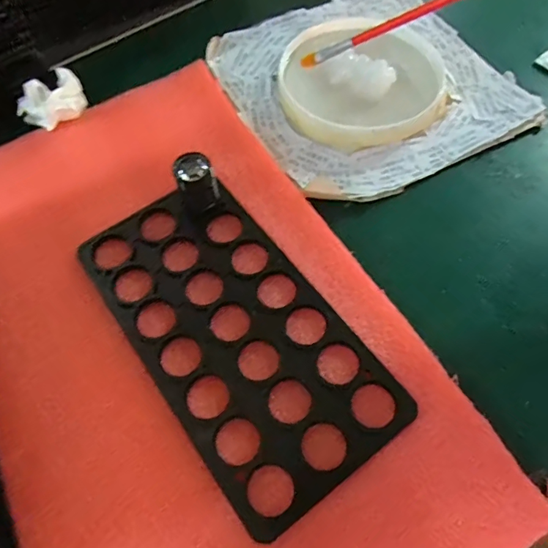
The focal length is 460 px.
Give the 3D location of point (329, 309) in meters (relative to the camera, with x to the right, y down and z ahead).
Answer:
(0.031, 0.020, 0.255)

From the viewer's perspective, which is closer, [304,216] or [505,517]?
[505,517]

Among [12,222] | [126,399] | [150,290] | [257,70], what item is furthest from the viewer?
[257,70]

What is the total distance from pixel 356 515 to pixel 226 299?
0.420 ft

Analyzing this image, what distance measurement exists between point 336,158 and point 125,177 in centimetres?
14.6

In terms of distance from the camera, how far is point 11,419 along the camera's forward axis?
23.6cm

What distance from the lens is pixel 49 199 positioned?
302mm

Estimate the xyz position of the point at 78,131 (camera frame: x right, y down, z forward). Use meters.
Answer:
(-0.142, -0.103, 0.330)

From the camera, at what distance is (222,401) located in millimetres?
235

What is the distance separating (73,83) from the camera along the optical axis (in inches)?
13.40

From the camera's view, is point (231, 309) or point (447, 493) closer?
point (447, 493)

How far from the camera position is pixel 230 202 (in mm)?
292

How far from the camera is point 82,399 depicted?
9.51 inches

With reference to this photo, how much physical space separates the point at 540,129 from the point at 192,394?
0.983 feet

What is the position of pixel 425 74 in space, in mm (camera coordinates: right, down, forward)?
(116, -154, 351)

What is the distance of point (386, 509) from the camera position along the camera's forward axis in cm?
21.3

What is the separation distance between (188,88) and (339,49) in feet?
0.42

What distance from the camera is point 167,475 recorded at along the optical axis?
221 mm

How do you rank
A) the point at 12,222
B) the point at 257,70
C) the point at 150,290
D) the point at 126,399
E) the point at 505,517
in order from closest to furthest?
the point at 505,517
the point at 126,399
the point at 150,290
the point at 12,222
the point at 257,70

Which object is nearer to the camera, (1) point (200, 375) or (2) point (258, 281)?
(1) point (200, 375)

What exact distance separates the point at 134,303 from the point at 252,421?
3.76 inches

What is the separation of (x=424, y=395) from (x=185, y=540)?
135 mm

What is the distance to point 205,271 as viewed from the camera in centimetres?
27.1
